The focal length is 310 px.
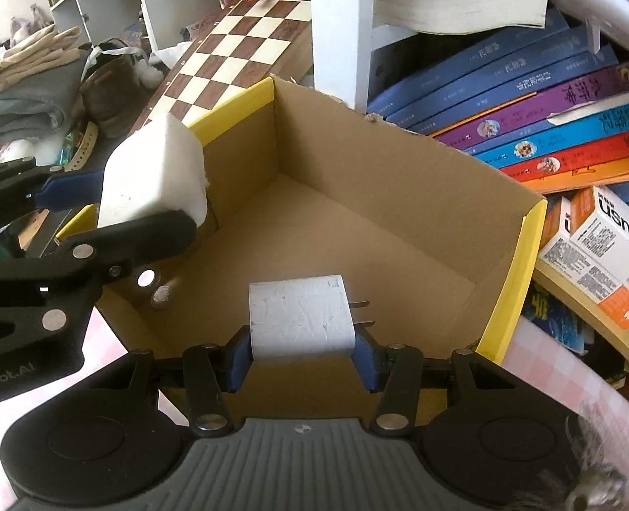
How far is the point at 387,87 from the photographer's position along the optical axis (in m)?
0.277

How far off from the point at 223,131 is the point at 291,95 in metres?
0.065

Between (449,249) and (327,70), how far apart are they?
17.6 centimetres

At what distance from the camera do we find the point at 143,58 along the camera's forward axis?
0.306 metres

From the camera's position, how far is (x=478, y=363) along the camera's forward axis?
0.077 m

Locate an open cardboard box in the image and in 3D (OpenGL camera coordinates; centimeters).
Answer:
(394, 183), at (6.4, 5.8, -23.6)

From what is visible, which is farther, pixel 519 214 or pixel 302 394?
pixel 302 394

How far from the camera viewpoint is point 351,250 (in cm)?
27.6

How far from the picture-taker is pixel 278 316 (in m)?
0.134

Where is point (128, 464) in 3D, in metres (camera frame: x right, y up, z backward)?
(-0.032, -0.037, -0.038)

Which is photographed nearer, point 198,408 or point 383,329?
point 198,408

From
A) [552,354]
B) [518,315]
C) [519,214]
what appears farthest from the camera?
[552,354]

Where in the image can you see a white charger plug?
(301,315)

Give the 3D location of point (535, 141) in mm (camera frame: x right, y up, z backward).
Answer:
(196, 100, -206)

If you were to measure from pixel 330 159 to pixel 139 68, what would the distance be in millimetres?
290

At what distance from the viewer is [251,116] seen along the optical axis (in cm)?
23.9

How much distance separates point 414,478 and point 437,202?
21.1 cm

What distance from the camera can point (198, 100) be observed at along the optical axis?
0.837 ft

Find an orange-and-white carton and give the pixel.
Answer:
(600, 249)

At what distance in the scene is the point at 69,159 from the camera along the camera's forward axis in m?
0.283
